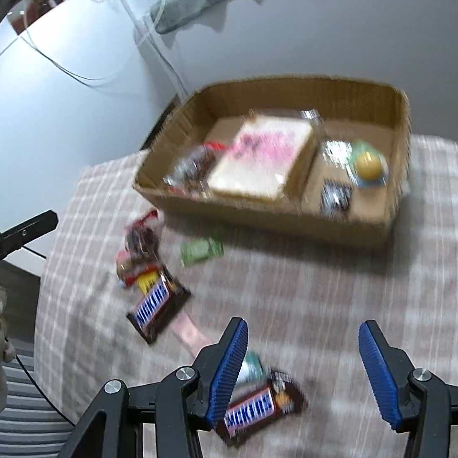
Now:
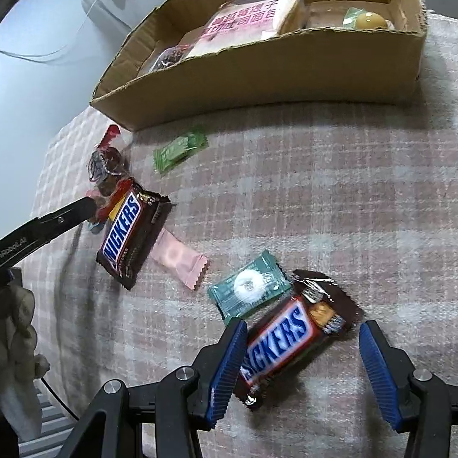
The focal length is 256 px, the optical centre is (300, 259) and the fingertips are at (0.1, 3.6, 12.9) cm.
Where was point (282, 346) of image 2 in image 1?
[254, 414]
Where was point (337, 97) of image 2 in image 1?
[324, 239]
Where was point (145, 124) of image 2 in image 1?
[176, 212]
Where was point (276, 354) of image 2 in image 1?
[250, 418]
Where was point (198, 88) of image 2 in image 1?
[221, 214]
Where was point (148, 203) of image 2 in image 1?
[175, 293]
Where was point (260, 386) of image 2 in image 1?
[236, 434]
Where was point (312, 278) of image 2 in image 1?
[279, 376]
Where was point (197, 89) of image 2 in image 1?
[220, 214]
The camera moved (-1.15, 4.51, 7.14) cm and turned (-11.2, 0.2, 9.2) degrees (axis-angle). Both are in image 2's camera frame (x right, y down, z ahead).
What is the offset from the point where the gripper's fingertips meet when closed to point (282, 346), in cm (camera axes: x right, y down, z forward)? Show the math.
In image 1: (254, 414)
Lens distortion: too large to triangulate
Depth: about 11.6 cm
Right of the camera: about -0.9 cm
Down from the camera: about 4.1 cm
Offset = (right, down, depth) - fingertips = (-0.9, 4.1, 11.6) - (0.1, 3.6, 12.9) = (-1.0, 0.5, -1.3) cm
If I closed now, would that point be between the fingertips? yes
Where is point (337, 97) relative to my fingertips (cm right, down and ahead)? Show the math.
In image 1: (324, 239)
Lens distortion: too large to triangulate
Depth: about 14.2 cm
Right of the camera: about 2.4 cm
Down from the camera: about -10.6 cm
Offset = (right, down, depth) - fingertips = (2.4, -10.6, 14.2) - (0.1, 3.6, 12.9) = (2.3, -14.2, 1.3) cm
If I closed now, would that point be between the fingertips? no
